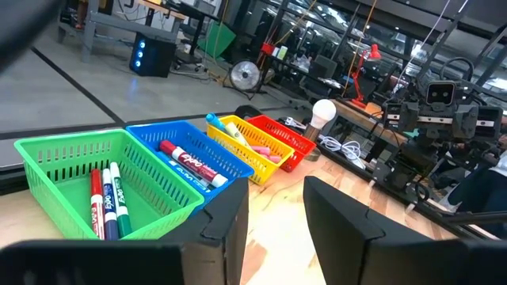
How far left/right must the TCP travel to sit in line with the green marker?
A: 15.0 cm right B: 15.0 cm left
=> B: 15.0 cm left
Is the green bin seen at [62, 157] inside 50 cm of the manipulator's finger tips?
A: No B: Yes
=> B: Yes
Along the line the hand is pointing, how far ahead of the fingertips does the green marker lie?
A: 18.3 cm B: 6.5 cm C: 9.2 cm D: 13.0 cm
=> D: 13.0 cm
